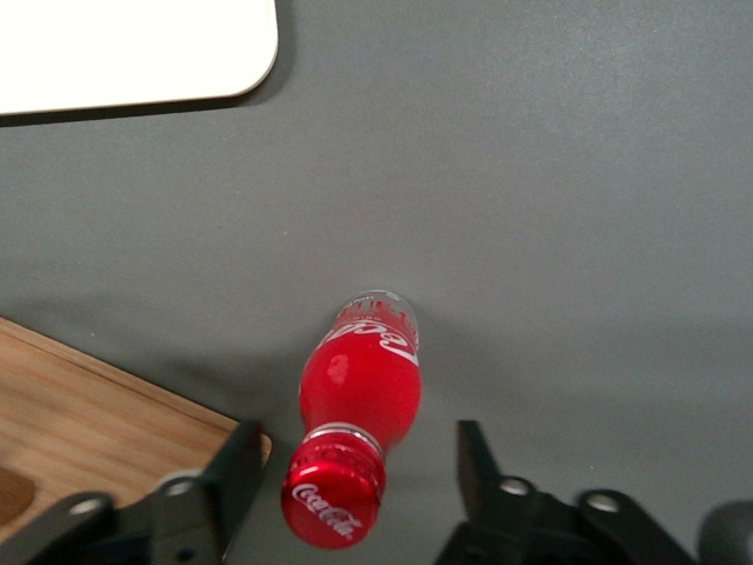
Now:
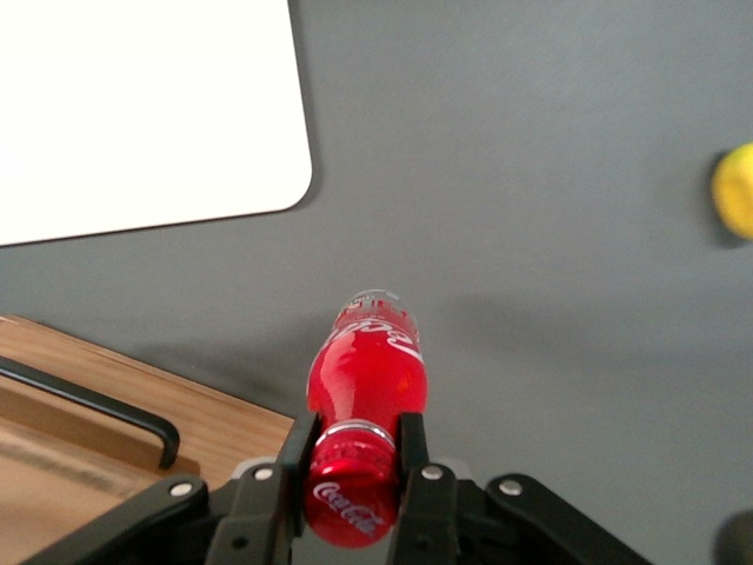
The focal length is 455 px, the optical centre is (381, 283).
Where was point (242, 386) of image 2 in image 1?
[165, 368]
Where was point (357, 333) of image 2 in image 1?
moved
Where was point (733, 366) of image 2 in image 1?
out of view
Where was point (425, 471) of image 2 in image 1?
on the gripper
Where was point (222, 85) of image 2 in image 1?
out of view
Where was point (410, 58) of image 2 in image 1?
out of view
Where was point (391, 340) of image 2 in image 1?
moved
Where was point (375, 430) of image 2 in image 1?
moved
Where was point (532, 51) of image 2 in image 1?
out of view
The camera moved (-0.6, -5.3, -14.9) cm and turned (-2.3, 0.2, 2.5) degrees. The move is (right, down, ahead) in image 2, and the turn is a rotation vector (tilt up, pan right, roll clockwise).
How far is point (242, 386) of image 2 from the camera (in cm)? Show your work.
In image 1: (165, 368)
Lens distortion: small
With the camera's turn undone = (165, 368) rotated by (2.3, -0.2, -2.5) degrees = (168, 359)
Parallax in x = 168 - 242 = -74 px
Pixels from centre = 168 - 381 = -213 px
Depth = (focal length * move right - pixels from centre * move ahead) / parallax = (455 * (-0.6) - (-213) * (-14.9)) / (-74) = (-273 - 3173.7) / (-74) = -3446.7 / (-74) = 46.6 cm
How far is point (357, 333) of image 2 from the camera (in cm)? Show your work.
In image 1: it moved, so can't triangulate
Depth by eye ≈ 19.6 cm
